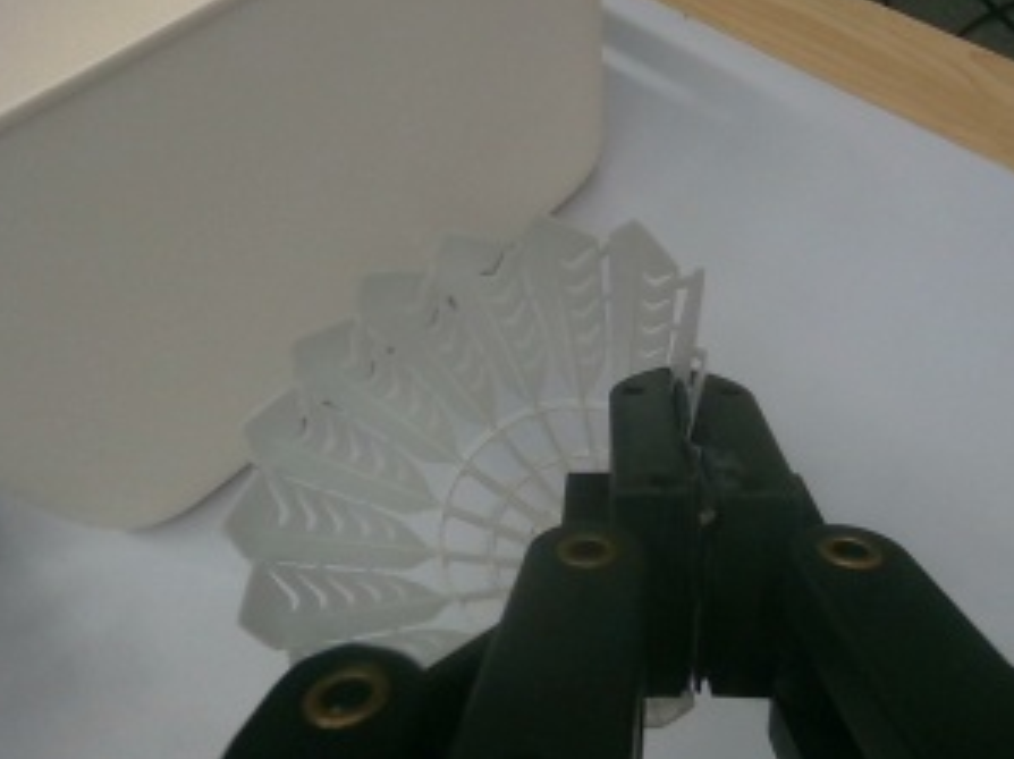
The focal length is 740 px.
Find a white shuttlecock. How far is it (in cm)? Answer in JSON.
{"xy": [433, 427], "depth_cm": 17.4}
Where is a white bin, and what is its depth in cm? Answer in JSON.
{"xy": [148, 192], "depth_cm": 16.1}
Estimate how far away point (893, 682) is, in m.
0.055
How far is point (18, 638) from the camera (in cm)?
23.2
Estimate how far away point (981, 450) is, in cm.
24.8
